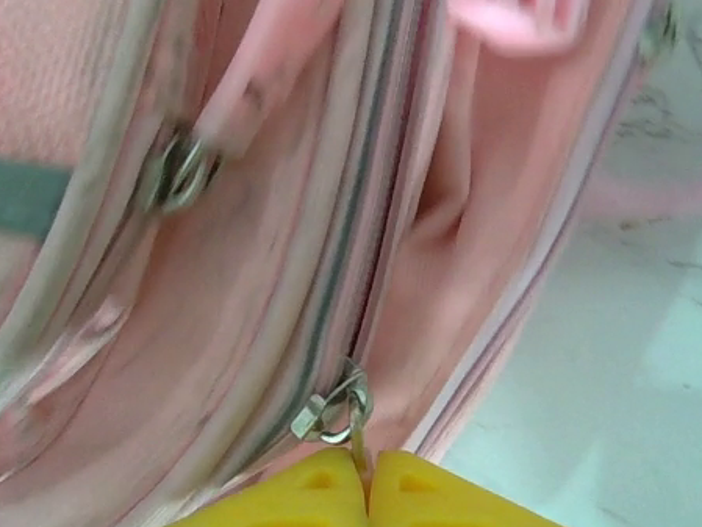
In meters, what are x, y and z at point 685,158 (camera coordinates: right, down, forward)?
(0.100, -0.031, 0.180)

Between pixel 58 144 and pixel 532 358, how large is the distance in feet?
0.473

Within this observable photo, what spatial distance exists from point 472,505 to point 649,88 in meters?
0.156

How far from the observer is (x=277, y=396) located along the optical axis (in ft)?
0.378

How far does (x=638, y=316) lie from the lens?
18.1 centimetres

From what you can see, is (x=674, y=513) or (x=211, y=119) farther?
(x=674, y=513)

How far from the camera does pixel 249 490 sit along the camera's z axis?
7.8cm

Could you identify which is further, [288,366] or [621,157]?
[621,157]

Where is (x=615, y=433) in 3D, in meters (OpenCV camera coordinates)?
(0.078, 0.051, 0.181)

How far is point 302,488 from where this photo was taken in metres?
0.079

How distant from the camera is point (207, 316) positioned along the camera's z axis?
0.365ft

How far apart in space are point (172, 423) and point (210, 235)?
0.035 meters

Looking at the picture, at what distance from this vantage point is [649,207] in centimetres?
18.2

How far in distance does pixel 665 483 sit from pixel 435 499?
0.446ft

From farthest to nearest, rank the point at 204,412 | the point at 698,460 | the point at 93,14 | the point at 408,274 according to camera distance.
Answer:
the point at 698,460 → the point at 408,274 → the point at 204,412 → the point at 93,14

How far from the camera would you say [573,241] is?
18.5cm

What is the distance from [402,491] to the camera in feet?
0.261

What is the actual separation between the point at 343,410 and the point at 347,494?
3.7 cm

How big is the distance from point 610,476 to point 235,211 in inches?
5.54

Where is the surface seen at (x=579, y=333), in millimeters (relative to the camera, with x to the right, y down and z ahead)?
(69, 21, 184)

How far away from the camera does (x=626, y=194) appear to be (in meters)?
0.183

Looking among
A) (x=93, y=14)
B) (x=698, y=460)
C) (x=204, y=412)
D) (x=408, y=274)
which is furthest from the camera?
(x=698, y=460)
